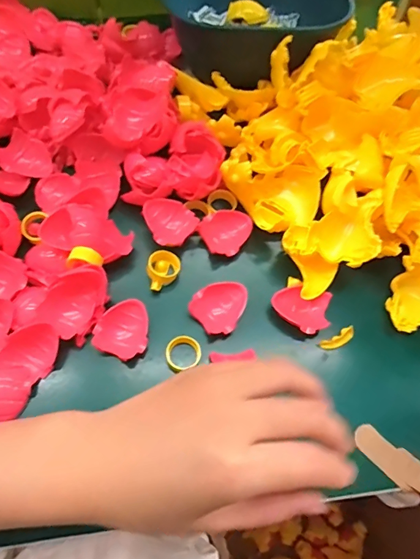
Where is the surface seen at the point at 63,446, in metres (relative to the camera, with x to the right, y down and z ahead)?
(-0.068, 0.077, 0.198)

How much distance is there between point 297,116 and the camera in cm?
39.1

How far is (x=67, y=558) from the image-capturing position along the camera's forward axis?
1.170 feet

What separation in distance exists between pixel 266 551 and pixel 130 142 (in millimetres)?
860

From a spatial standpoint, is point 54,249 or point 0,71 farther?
point 0,71

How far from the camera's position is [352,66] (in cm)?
38.7

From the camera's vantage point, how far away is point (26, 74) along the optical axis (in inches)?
16.40

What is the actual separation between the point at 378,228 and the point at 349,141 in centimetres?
8.2

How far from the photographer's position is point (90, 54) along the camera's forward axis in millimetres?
431

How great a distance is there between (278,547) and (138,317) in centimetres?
78.1

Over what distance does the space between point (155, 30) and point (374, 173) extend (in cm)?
29.7

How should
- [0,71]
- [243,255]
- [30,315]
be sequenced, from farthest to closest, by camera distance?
1. [0,71]
2. [243,255]
3. [30,315]

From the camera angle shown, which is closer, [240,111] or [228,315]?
[228,315]

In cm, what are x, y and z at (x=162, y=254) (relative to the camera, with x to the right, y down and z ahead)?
(-3.9, -2.0, 34.8)

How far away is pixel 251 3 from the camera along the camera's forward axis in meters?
0.487

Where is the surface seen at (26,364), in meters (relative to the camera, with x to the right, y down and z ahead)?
(-0.129, 0.060, 0.301)

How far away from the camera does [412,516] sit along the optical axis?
88.0cm

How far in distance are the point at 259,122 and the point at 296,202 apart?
8.5 centimetres

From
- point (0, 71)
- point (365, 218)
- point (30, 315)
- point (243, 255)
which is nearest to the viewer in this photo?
point (30, 315)

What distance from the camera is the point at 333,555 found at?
0.879 metres

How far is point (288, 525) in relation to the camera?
88.1 centimetres

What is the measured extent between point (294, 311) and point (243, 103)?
0.680 feet

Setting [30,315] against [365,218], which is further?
[365,218]
